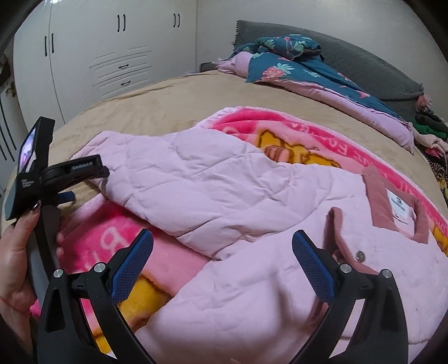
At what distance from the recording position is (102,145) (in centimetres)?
32.6

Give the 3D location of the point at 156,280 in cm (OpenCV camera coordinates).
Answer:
(-6.9, 10.0, 14.9)

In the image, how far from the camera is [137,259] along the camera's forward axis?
0.085m

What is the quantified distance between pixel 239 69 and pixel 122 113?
92.5cm

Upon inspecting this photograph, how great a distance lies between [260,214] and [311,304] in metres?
0.109

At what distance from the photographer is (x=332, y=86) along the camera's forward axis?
0.756 meters

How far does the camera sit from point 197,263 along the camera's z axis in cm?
17.0

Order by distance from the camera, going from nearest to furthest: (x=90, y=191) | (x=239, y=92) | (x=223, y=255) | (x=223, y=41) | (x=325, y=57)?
(x=223, y=255), (x=90, y=191), (x=239, y=92), (x=325, y=57), (x=223, y=41)

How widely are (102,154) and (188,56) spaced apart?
2.496 meters

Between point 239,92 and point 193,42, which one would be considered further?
point 193,42

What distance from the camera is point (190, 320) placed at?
10.5 cm

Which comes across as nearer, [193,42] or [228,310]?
[228,310]

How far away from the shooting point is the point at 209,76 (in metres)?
1.027

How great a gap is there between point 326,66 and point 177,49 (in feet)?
6.313

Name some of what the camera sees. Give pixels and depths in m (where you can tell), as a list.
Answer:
- collar (392, 204)
- bright pink blanket (112, 238): 0.172 m
- jacket (224, 195): 0.189 m

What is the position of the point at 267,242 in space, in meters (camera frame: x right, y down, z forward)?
(0.044, 0.058, 0.160)

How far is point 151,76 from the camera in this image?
1.741m

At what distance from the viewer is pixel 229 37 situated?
63.37 inches
